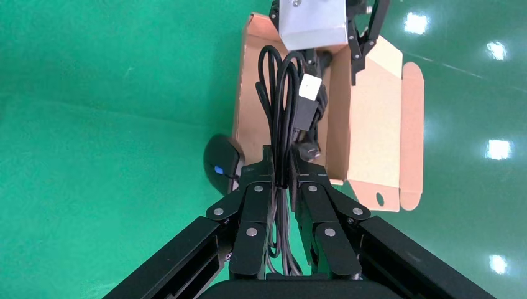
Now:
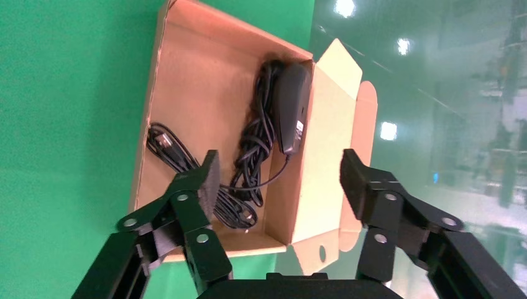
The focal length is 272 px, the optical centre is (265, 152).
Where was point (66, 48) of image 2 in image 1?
[196, 56]
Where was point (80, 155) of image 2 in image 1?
[204, 115]
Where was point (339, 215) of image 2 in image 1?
[398, 176]
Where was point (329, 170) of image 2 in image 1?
[380, 134]
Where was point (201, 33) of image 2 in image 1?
[269, 39]
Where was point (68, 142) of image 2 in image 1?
[198, 108]
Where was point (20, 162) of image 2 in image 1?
[176, 118]
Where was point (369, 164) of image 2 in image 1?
[423, 132]
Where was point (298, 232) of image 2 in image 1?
[353, 173]
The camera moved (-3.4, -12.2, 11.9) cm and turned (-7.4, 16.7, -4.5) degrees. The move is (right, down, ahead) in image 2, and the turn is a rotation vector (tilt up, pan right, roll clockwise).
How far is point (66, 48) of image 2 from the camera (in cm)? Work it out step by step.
In image 1: (196, 56)
Lens distortion: small
Without the rotation = (196, 56) rotated by (7.4, -16.7, 4.5) degrees = (105, -12)
Disparity in y = -12 − 48 = -60 px
Pixels from centre = -12 − 152 = -164 px
Depth = (focal length × move down − pixels from centre × move ahead) ÷ disparity = (272 × (-12.2) − (-164) × 11.9) ÷ (-60) = (-3318.4 − (-1951.6)) ÷ (-60) = -1366.8 ÷ (-60) = 22.8 cm
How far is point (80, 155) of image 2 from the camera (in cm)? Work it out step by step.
In image 1: (204, 115)
Lens distortion: small
Without the rotation = (204, 115) rotated by (7.4, -16.7, 4.5) degrees = (114, 63)
Disparity in y = 63 − 155 = -92 px
Pixels from centre = 63 − 152 = -89 px
Depth = (focal length × move down − pixels from centre × move ahead) ÷ disparity = (272 × (-12.2) − (-89) × 11.9) ÷ (-92) = (-3318.4 − (-1059.1)) ÷ (-92) = -2259.3 ÷ (-92) = 24.6 cm
